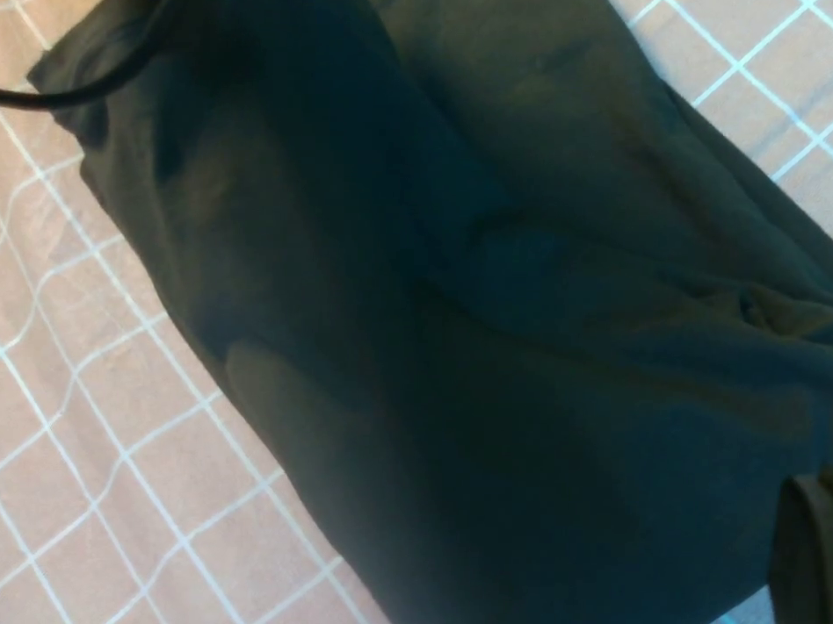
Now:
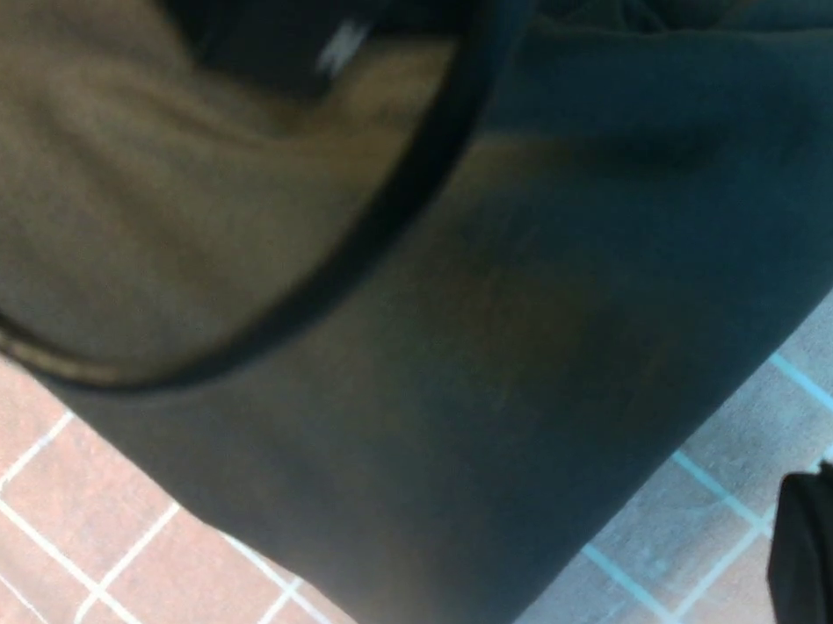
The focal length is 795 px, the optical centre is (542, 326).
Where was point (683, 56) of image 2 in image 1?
[763, 329]
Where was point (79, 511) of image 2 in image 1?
[241, 568]
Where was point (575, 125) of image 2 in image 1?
[684, 358]
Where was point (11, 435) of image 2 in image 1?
[204, 499]
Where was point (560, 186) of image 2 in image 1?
[666, 395]
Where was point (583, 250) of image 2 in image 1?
[676, 442]
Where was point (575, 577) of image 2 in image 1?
out of view
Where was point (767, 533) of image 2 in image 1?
out of view
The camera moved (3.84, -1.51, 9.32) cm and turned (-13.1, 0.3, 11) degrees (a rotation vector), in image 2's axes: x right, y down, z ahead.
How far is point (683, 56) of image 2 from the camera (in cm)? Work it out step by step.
In image 1: (763, 329)
Lens distortion: small
With the camera's turn undone = (763, 329) rotated by (13.1, -0.3, -11) degrees = (744, 102)
Disparity in x = 744 − 683 = 61 px
Pixels from centre = 744 − 542 = 202 px
Depth = (focal length × move right − pixels from centre × move ahead) ÷ disparity = (795 × 3.84 − 202 × 9.32) ÷ 61 = (3052.8 − 1882.64) ÷ 61 = 1170.16 ÷ 61 = 19.2 cm
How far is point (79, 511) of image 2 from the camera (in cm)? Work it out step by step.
In image 1: (241, 568)
Lens distortion: small
With the camera's turn undone = (241, 568) rotated by (13.1, -0.3, -11) degrees = (283, 431)
Disparity in x = 283 − 79 = 204 px
Pixels from centre = 283 − 542 = -259 px
Depth = (focal length × move right − pixels from centre × move ahead) ÷ disparity = (795 × 3.84 − (-259) × 9.32) ÷ 204 = (3052.8 − (-2413.88)) ÷ 204 = 5466.68 ÷ 204 = 26.8 cm
